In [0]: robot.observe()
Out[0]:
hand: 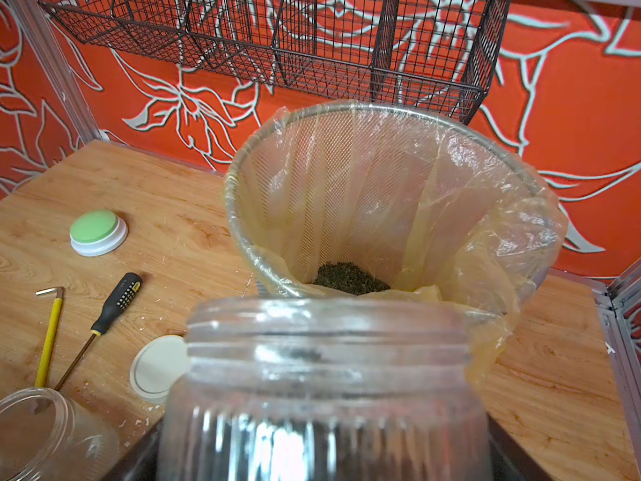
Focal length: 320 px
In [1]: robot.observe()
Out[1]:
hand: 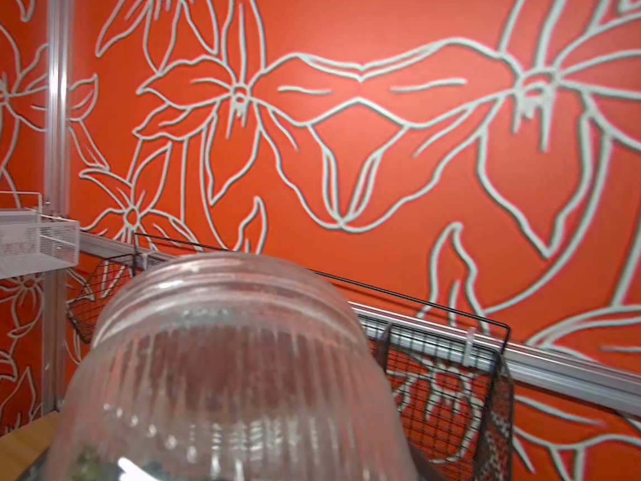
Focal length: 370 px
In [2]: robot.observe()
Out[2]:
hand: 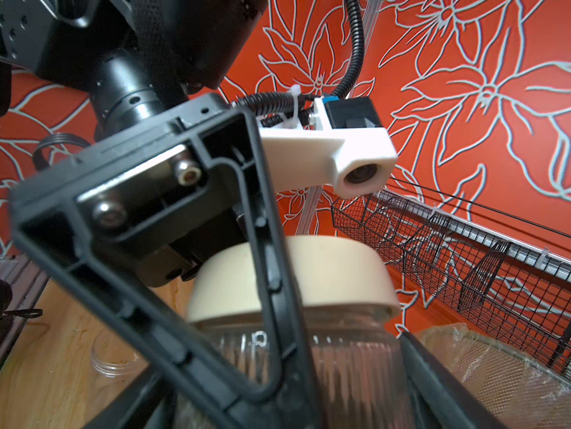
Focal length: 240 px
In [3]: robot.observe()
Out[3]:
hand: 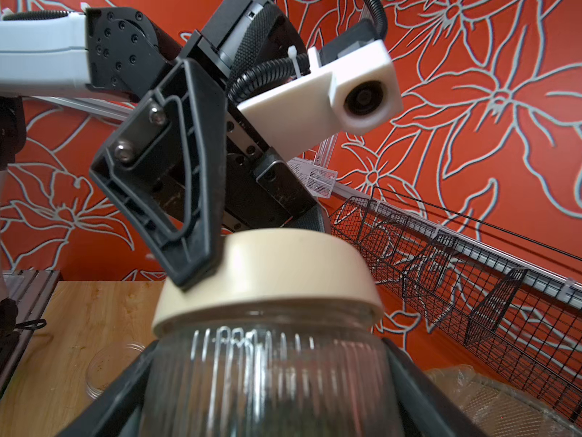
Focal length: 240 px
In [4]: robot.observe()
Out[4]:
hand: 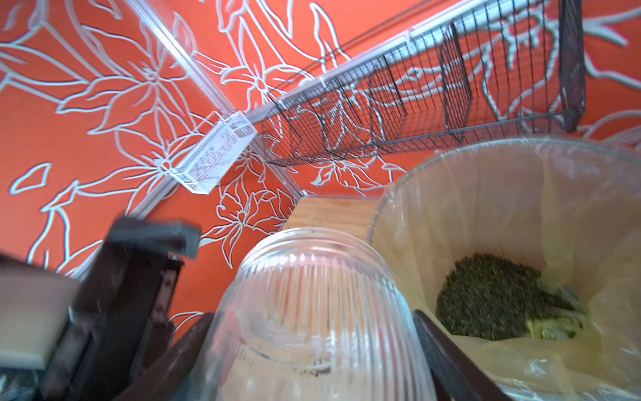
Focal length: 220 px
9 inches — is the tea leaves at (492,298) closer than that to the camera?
No.
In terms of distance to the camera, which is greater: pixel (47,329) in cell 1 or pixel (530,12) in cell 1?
Pixel (47,329) in cell 1.
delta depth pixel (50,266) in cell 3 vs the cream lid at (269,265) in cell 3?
About 20.8 inches.
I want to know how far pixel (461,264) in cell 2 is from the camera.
About 20.1 inches.
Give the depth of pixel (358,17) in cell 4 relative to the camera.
About 15.7 inches.
